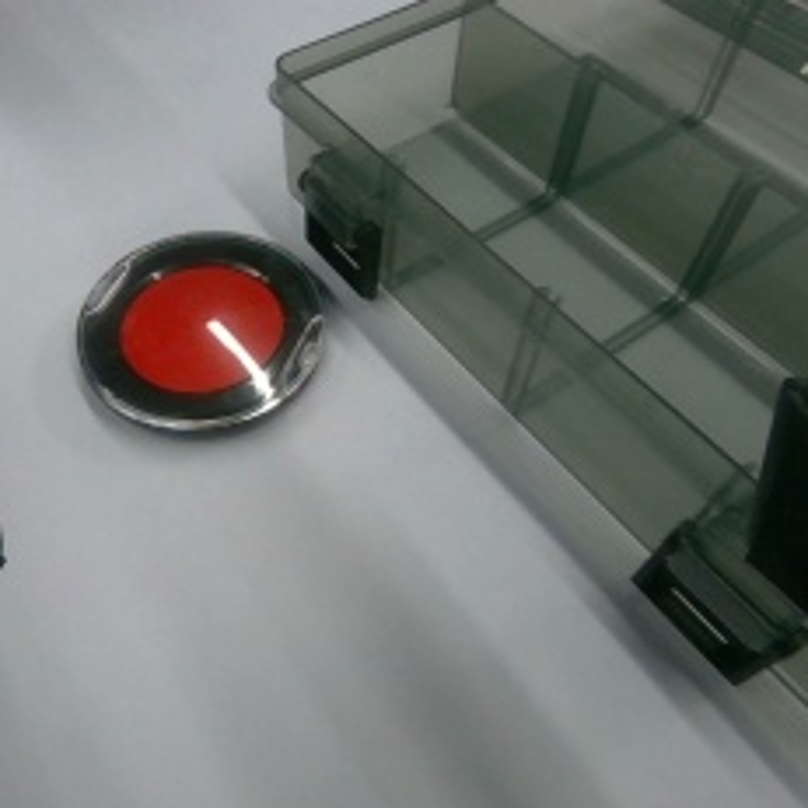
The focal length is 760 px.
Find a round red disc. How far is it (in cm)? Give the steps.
Location: (201, 323)
Opposite edges: (120, 330), (281, 330)
Size in the image = 281 − 120 = 161 px
Actual size ≈ 4.0 cm
Distance from the camera = focal length × actual size ÷ size in the image = 760 × 4.0 ÷ 161 = 18.9 cm
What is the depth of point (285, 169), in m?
0.228
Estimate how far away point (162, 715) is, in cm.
14.3
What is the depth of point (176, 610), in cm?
15.4
